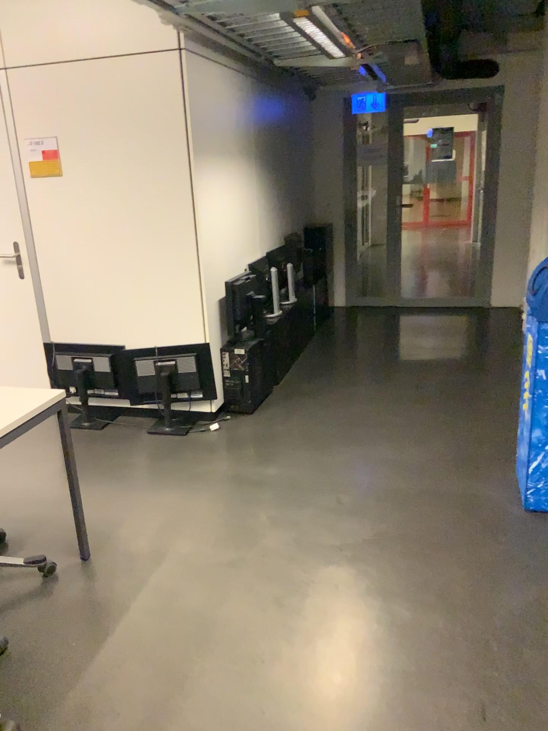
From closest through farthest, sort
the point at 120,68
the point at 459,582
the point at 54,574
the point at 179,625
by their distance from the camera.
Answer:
the point at 179,625 → the point at 459,582 → the point at 54,574 → the point at 120,68

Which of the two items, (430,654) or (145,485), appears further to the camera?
(145,485)

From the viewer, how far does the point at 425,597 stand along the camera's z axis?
2.16 m

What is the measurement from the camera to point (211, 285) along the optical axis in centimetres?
361

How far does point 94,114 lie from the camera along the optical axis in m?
3.37

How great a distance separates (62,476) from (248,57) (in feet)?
9.12

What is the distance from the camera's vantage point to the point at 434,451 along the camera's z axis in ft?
10.6

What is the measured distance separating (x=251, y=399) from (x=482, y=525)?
1.70m

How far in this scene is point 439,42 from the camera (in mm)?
3822

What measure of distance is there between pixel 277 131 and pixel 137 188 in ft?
5.84

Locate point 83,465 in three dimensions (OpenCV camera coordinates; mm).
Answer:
(-1019, 579, 3258)

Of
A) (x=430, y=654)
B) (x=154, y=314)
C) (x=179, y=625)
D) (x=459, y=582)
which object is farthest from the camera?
(x=154, y=314)

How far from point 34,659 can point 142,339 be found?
2075mm

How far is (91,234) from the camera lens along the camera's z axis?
3.60m

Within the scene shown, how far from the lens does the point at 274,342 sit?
451 centimetres

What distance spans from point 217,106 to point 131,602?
108 inches

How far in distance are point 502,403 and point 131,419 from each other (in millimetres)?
2349

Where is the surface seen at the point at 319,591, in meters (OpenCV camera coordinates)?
(0.17, 0.85, 2.21)

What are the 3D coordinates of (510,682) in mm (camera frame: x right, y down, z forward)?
(702, 958, 1791)

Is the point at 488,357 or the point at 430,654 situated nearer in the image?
the point at 430,654

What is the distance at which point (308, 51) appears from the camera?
3742mm

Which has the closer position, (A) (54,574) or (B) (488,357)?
(A) (54,574)

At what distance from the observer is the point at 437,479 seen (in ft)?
9.65
